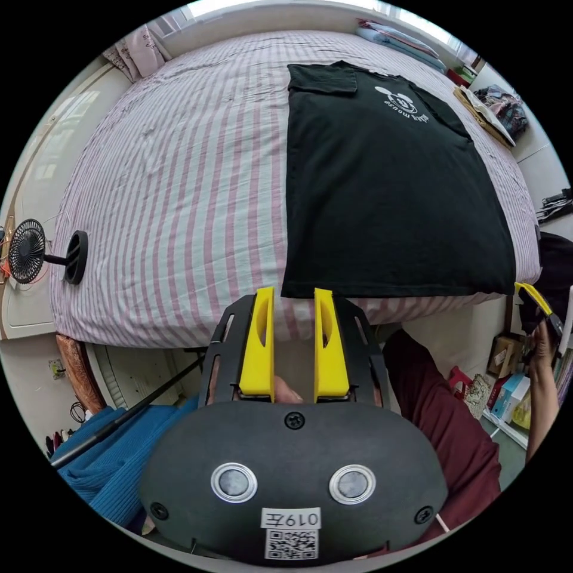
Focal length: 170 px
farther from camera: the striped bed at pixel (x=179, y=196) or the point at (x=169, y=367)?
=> The point at (x=169, y=367).
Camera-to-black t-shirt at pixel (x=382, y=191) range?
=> Roughly 23.1 cm.
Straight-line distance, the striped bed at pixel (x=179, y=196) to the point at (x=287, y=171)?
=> Close to 21.6 cm.
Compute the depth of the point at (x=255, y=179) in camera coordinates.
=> The point at (x=255, y=179) sits about 25.5 cm away.
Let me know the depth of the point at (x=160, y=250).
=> It's 25.3 cm away.
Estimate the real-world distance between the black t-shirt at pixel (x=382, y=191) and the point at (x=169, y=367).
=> Somewhere around 123.9 cm.
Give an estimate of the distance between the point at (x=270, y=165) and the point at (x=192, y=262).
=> I'd say 22.1 cm.
